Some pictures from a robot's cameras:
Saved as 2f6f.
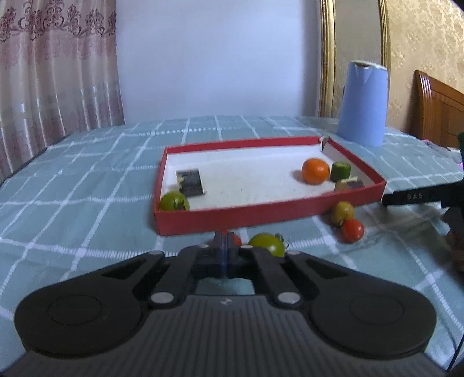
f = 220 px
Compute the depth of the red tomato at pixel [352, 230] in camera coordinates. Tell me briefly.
Depth: 19.6 centimeters.
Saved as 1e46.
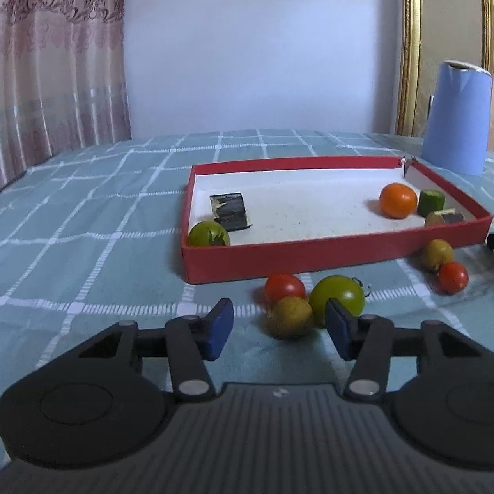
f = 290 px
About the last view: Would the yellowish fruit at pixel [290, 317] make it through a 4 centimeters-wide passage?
Yes.
